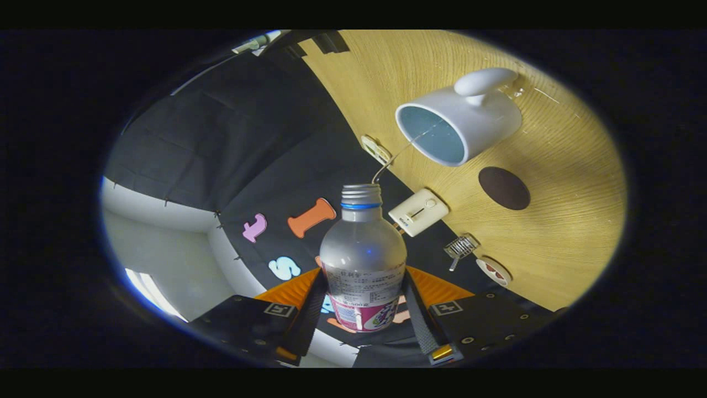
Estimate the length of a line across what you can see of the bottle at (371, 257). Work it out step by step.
True size ~ 5.6 cm
Endpoints: (320, 259), (406, 256)
Apparent size = sqrt((406 - 320)**2 + (259 - 256)**2) = 86 px
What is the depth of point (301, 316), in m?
0.07
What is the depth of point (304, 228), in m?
0.83
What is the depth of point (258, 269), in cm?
88.5
